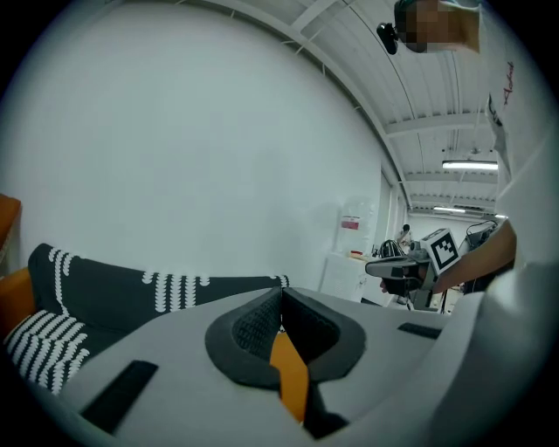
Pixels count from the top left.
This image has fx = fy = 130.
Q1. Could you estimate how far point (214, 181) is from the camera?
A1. 57.5 cm

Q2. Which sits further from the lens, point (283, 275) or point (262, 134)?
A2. Point (283, 275)

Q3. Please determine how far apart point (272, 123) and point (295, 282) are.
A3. 109.7 cm

